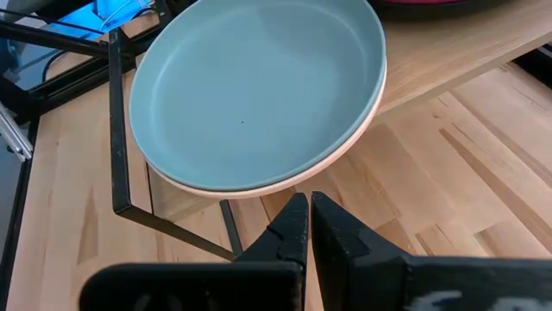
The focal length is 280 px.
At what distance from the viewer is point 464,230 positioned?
265 millimetres

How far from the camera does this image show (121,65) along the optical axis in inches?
9.23

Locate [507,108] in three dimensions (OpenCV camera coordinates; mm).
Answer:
(257, -54, 313)

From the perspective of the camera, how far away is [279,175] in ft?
0.472

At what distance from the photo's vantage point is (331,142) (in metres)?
0.160

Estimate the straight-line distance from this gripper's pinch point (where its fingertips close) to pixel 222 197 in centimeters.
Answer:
6.0

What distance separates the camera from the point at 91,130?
48.7cm

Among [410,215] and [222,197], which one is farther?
[410,215]

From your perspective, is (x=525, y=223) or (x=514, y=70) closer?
(x=525, y=223)

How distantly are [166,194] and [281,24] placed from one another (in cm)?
16.4

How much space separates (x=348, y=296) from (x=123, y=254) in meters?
0.368

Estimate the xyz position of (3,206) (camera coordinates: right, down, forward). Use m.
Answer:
(-0.446, 0.080, 0.448)

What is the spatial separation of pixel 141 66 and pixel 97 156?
0.294 metres

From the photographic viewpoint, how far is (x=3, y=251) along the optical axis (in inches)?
15.73

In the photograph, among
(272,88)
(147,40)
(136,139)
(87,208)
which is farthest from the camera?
(147,40)

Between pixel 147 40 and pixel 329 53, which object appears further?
pixel 147 40

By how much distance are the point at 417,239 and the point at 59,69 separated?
74.6 centimetres

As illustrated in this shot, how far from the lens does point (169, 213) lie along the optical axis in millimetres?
185

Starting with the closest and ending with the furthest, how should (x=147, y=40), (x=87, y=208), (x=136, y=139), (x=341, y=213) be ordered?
(x=341, y=213)
(x=136, y=139)
(x=87, y=208)
(x=147, y=40)

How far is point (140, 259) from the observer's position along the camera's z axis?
0.338m

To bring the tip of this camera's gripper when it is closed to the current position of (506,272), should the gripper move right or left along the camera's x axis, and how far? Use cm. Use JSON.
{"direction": "right", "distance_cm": 1.8}

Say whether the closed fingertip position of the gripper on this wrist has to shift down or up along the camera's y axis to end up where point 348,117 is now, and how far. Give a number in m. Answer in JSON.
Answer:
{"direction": "up", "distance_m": 0.041}

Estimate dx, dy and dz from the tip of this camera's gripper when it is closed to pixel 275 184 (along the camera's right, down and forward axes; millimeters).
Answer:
(-13, -4, 35)

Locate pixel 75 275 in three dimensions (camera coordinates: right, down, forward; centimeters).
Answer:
(-25.9, 15.0, 35.0)

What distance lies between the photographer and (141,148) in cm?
17.9

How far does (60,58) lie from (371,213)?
2.436ft

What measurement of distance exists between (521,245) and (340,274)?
0.905 ft
